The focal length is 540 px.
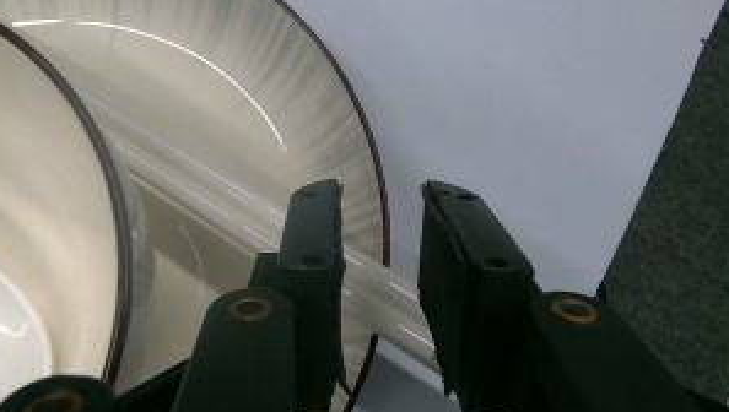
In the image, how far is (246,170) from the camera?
0.16 m

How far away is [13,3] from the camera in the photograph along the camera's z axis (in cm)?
15.4

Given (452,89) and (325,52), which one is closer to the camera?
(325,52)

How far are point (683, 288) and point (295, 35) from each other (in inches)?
39.11

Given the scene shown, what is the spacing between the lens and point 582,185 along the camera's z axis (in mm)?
187

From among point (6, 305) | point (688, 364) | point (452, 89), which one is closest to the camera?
point (6, 305)

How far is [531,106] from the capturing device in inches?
7.46

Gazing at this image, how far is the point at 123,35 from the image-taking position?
0.528ft

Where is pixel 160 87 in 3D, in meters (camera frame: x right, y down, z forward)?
(-0.062, -0.036, 0.159)

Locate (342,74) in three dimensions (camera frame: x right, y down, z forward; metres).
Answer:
(-0.006, -0.036, 0.147)

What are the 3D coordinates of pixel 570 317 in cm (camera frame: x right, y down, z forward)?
(2.6, 1.4, 7.0)

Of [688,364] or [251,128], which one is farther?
[688,364]

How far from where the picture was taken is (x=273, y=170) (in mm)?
159

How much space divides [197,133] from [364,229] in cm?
5.9

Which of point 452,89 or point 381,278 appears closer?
point 381,278

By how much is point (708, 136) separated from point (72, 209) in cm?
114.1

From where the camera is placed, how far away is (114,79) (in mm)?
158

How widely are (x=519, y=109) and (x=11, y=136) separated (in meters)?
0.15

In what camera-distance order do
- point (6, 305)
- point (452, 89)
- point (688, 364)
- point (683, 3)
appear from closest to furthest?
point (6, 305) → point (452, 89) → point (683, 3) → point (688, 364)

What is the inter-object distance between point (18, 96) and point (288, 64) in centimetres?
7.0

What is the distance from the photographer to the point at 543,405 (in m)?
0.07

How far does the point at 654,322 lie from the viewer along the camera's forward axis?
36.28 inches

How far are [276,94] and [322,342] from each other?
100 mm
